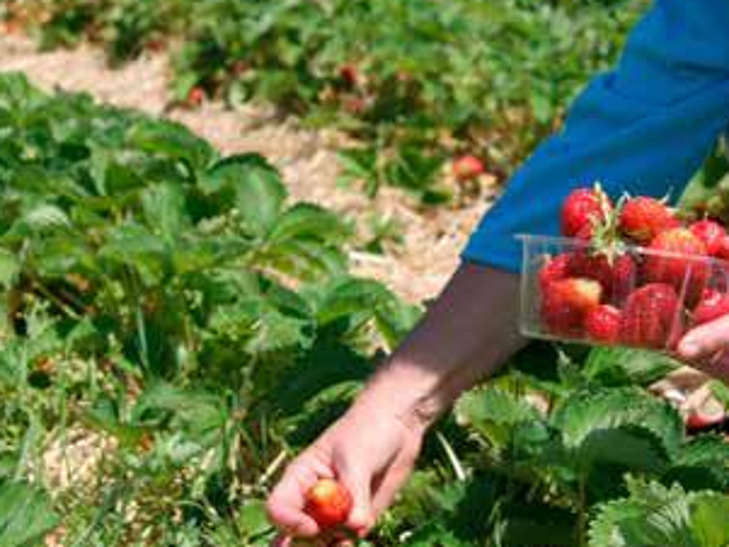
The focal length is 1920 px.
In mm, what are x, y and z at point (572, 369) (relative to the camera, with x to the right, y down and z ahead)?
(313, 144, 2890)

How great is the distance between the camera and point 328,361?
9.71 feet

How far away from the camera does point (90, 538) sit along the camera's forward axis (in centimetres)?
299

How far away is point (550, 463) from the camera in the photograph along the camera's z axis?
2.55 metres

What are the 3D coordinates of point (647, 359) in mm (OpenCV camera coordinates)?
(437, 133, 2960)

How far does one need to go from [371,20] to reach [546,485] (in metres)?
3.52

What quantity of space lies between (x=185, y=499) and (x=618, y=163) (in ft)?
2.90

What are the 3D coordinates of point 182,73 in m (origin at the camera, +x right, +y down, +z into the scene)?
(-0.62, -0.68, 6.55)

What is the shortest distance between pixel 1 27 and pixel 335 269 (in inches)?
184

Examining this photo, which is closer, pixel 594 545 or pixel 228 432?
pixel 594 545

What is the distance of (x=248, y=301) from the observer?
341 centimetres

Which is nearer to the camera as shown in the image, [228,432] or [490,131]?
[228,432]

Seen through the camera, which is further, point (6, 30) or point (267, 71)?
point (6, 30)

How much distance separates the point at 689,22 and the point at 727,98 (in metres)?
0.13

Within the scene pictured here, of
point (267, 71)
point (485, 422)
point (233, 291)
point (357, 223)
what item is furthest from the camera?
point (267, 71)

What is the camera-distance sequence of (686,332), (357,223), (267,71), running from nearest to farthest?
1. (686,332)
2. (357,223)
3. (267,71)

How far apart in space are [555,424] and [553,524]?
146mm

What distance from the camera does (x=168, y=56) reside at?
7.13 m

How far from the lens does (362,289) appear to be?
130 inches

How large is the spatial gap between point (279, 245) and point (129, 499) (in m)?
0.72

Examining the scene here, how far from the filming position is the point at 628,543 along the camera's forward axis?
2211 millimetres

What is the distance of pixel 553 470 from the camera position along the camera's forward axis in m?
2.59

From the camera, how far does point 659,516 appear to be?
2163 millimetres
